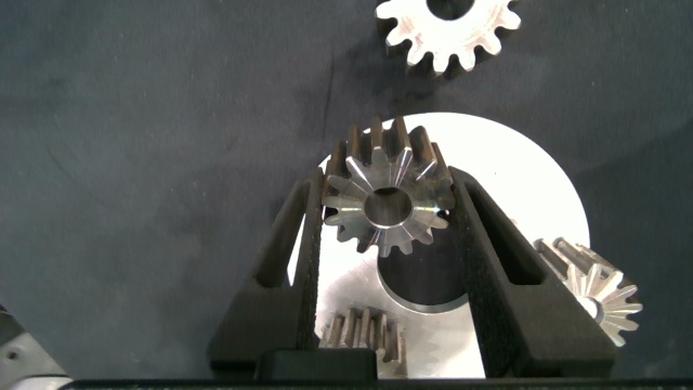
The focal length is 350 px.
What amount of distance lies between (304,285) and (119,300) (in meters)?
0.17

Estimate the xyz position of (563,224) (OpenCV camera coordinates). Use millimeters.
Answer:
(91, 12, 149)

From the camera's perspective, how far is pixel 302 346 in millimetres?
73

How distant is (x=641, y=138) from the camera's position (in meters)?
0.15

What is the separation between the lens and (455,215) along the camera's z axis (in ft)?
0.37

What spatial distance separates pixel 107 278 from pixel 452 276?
0.604 ft

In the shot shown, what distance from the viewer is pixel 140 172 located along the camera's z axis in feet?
0.57

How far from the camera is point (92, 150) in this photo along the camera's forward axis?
0.17 m

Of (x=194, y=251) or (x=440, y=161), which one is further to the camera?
(x=194, y=251)

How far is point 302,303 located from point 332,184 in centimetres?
4.3

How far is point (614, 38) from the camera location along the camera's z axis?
13.8 centimetres

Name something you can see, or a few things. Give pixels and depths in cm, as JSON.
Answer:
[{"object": "silver bevel gear", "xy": [387, 200], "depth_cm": 12.0}, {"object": "round white base plate", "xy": [541, 206], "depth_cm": 14.5}]

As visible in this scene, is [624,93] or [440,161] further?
[624,93]

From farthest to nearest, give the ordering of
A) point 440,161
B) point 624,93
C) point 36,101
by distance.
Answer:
point 36,101 → point 624,93 → point 440,161

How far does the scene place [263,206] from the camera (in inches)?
6.75

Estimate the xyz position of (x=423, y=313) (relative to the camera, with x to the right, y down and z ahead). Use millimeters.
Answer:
(35, 58, 171)

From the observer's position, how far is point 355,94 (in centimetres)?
15.3

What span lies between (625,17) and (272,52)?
142 millimetres
